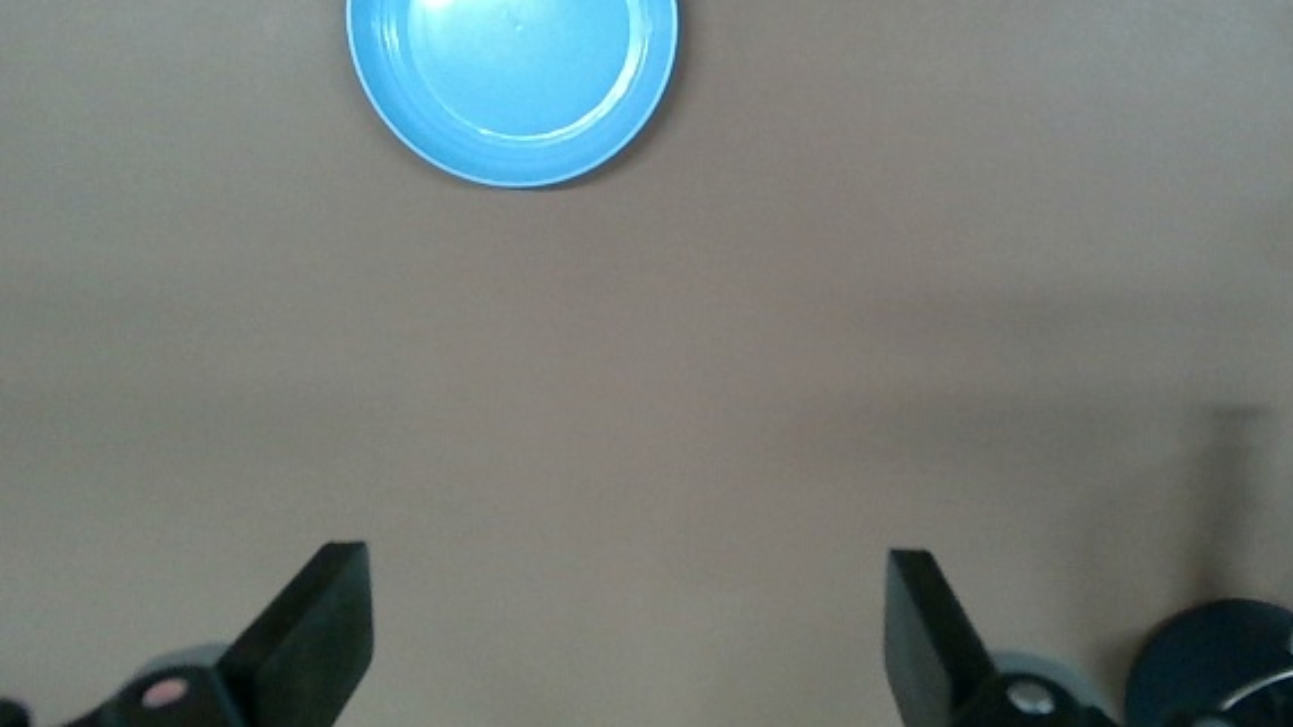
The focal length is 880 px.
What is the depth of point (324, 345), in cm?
58.4
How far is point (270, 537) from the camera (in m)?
0.608
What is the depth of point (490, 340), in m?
0.585
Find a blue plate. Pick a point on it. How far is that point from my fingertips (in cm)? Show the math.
Where the fingertips would meet: pixel (636, 569), depth ≈ 16.4 cm
Blue plate: pixel (512, 16), depth ≈ 54.3 cm
Forward = object depth - fingertip depth = 54.3 - 16.4 = 37.9 cm
Right of the fingertips ≈ -10.2 cm
Down from the fingertips ≈ -20.4 cm
Distance = √(forward² + right² + down²) = √(37.9² + (-10.2)² + (-20.4)²) = 44.2 cm
